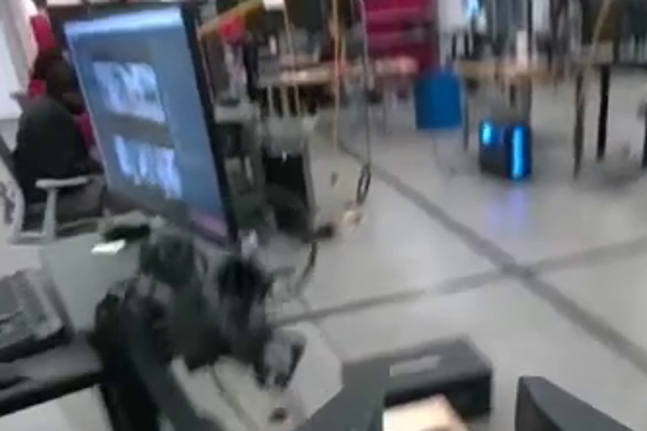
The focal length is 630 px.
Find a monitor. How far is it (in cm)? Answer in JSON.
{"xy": [147, 104], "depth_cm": 123.2}
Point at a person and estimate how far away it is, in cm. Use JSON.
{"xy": [55, 125], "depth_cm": 278.3}
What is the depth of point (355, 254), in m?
4.311
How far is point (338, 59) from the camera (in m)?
5.226
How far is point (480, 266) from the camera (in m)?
3.982
